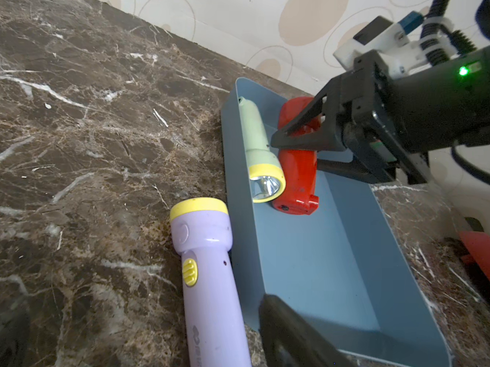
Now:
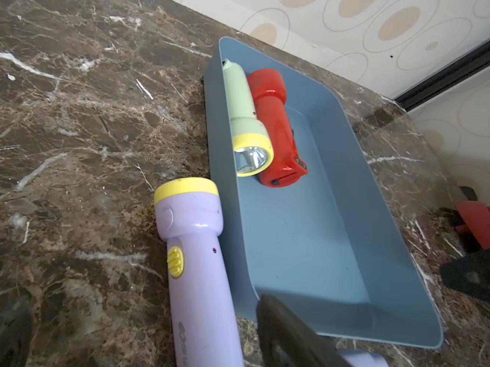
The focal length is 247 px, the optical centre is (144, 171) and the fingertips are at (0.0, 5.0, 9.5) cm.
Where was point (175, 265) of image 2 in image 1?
[189, 275]
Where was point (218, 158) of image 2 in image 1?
[234, 185]
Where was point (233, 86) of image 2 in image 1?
[248, 121]
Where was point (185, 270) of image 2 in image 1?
[198, 280]
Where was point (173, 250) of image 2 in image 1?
[188, 262]
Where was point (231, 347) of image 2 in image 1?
[240, 351]
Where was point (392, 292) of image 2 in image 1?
[400, 319]
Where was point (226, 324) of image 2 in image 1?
[235, 329]
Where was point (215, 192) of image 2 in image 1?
[225, 211]
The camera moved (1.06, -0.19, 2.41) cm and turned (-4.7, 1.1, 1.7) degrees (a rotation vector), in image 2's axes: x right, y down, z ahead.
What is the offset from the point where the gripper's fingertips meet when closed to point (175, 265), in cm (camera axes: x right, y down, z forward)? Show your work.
Same point in image 1: (189, 275)
Lens distortion: small
Without the rotation = (189, 275) rotated by (4.7, -1.1, -1.7) degrees = (186, 250)
Disparity in y = 250 - 265 = -15 px
Pixels from centre = 250 - 171 = 79 px
Depth = (focal length * move down - pixels from centre * move ahead) / disparity = (247 * (-0.19) - 79 * 2.41) / (-15) = (-46.93 - 190.39) / (-15) = -237.32 / (-15) = 15.8 cm
Right of the camera ≈ 2.0 cm
Down from the camera ≈ 5.6 cm
Offset = (right, down, depth) - fingertips = (2.0, 5.6, 15.8) - (0.0, 5.0, 9.5) = (2.0, 0.6, 6.3) cm
Would closing now pinch that exact spot? no
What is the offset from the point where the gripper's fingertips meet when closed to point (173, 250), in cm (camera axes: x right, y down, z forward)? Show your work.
Same point in image 1: (188, 262)
Lens distortion: small, but non-square pixels can throw off triangulation
Estimated depth ≈ 15.1 cm
Right of the camera ≈ 1.8 cm
Down from the camera ≈ 4.6 cm
Offset = (right, down, depth) - fingertips = (1.8, 4.6, 15.1) - (0.0, 5.0, 9.5) = (1.8, -0.4, 5.6) cm
Would closing now pinch that exact spot? no
